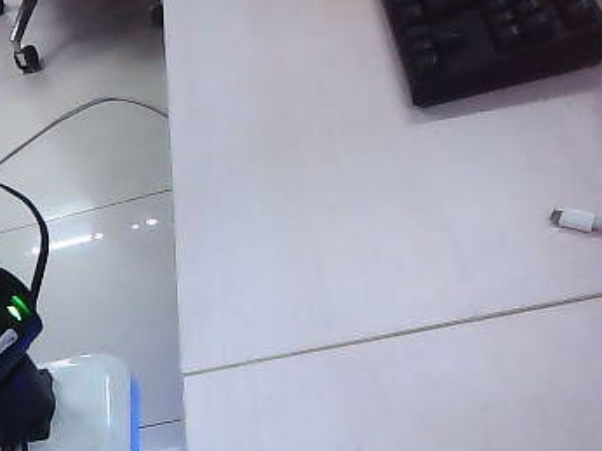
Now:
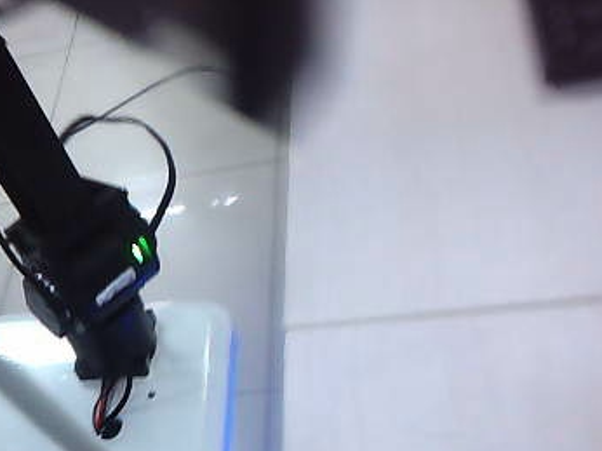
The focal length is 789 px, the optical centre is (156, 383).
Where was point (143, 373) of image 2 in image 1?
[43, 436]
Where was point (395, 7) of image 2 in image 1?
[264, 40]
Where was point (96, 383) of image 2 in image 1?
out of view
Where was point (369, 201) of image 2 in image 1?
[254, 237]
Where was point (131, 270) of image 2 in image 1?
[11, 332]
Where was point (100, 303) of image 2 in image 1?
out of view
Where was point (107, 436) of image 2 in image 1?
out of view
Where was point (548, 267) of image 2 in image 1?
[430, 289]
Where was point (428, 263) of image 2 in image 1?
[316, 296]
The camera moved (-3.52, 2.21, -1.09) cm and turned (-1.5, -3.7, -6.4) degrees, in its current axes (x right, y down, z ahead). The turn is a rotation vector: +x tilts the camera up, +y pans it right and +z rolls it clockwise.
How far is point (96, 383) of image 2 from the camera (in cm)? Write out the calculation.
In image 1: out of view, so can't triangulate
Depth ≈ 57.2 cm
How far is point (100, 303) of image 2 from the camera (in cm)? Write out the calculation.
In image 1: out of view, so can't triangulate
Depth ≈ 48.2 cm
